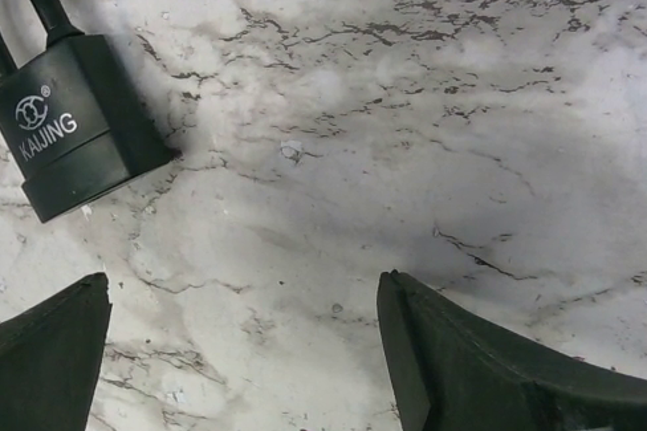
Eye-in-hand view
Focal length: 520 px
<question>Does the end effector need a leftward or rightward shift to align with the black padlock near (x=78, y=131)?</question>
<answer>left</answer>
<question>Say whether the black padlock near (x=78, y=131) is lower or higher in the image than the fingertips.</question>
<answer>higher</answer>
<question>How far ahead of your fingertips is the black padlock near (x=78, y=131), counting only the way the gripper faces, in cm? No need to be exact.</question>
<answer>about 4cm</answer>
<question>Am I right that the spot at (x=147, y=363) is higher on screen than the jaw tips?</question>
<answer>no</answer>
